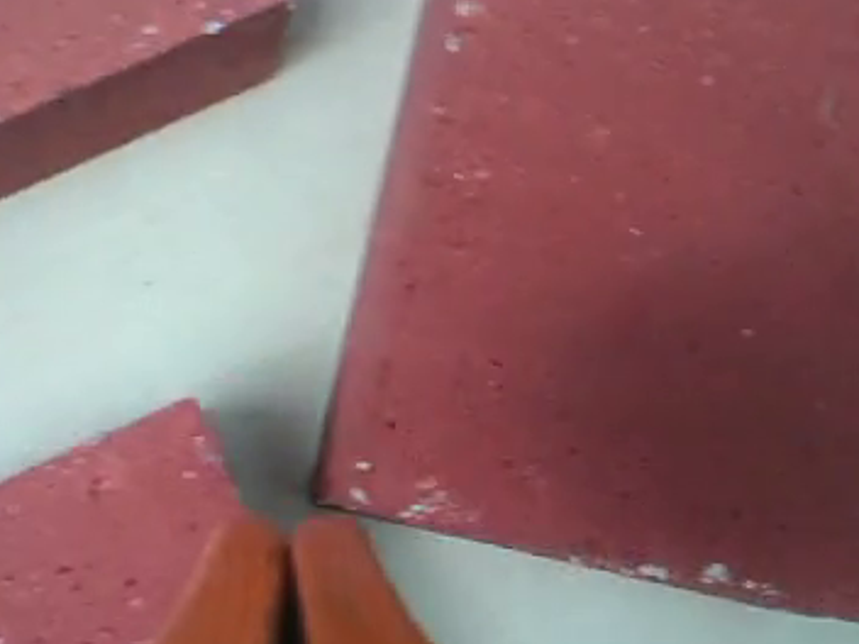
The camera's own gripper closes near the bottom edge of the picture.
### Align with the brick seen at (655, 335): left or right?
Right.

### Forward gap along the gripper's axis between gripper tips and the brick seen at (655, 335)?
About 12.3 cm.

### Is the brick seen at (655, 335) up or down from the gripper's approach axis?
Down.

